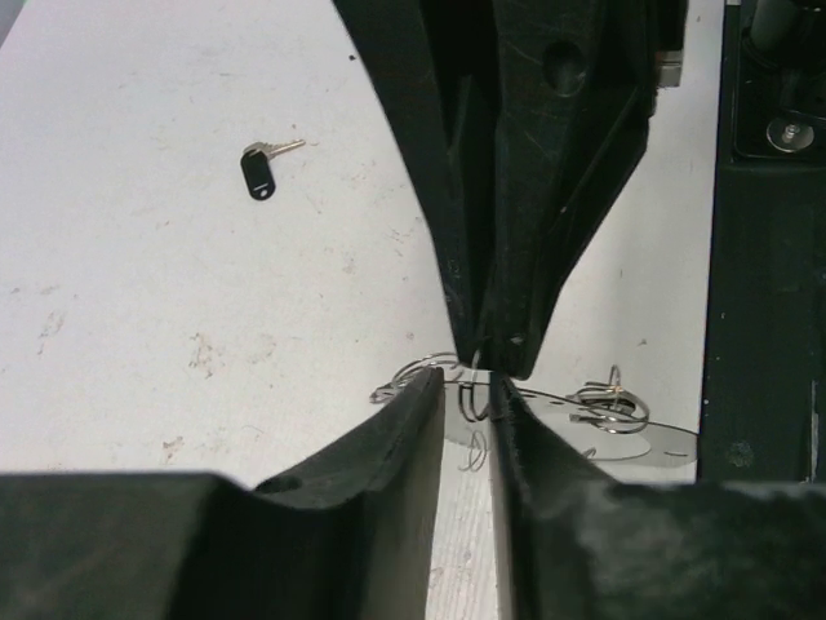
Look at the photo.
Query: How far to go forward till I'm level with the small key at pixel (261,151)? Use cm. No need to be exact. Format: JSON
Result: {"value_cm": 32}
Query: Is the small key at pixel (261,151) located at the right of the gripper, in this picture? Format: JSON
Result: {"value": false}
